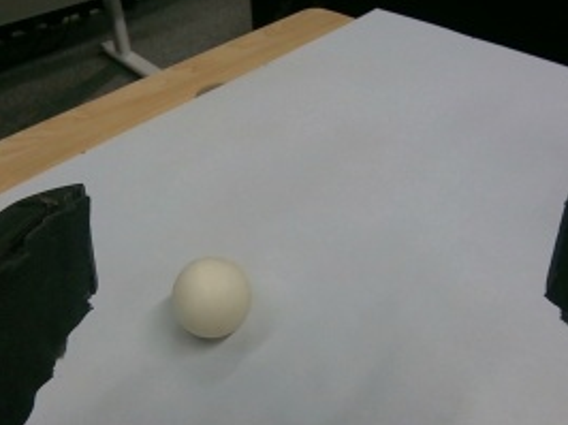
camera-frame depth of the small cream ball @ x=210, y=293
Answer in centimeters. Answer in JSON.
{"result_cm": 22}

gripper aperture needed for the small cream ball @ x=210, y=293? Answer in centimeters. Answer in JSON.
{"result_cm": 4}

